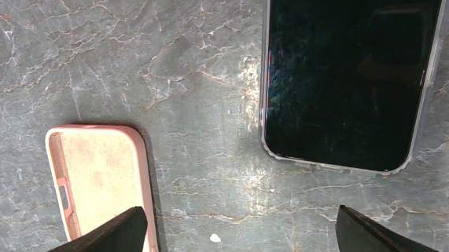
If this photo were flipped left-to-right, on which side would the phone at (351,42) appear, right or left?
Answer:
left
If the gripper is at the image centre, which way, left or right, must it move in the image to get away from the pink case at (97,154)?
Answer:
right
To centre the phone by trimming the frame, which side should I trim, right or left?
Answer:
left
